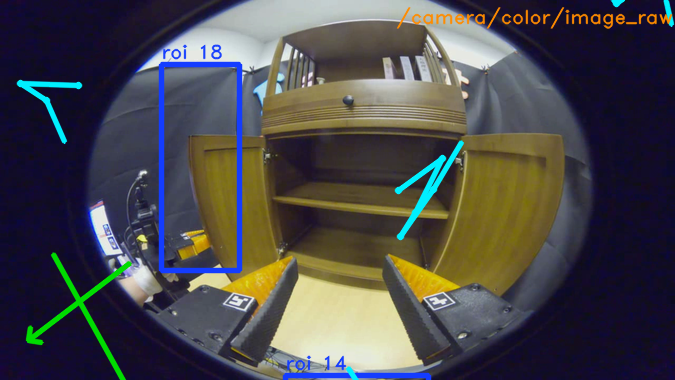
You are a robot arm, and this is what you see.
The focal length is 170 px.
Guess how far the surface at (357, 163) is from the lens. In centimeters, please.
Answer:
73.9 centimetres
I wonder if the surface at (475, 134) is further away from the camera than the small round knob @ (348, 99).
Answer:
Yes
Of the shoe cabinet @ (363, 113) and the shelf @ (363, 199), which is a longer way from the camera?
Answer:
The shelf
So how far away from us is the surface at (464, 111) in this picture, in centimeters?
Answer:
26.3 centimetres
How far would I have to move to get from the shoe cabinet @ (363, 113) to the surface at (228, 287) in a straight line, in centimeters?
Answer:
41.0 centimetres
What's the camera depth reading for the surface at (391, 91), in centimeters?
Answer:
31.1 centimetres
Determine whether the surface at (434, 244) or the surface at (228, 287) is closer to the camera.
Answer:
The surface at (228, 287)
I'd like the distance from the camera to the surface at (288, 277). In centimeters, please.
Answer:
11.6 centimetres
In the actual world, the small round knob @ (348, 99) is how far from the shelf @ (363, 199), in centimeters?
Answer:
32.2 centimetres
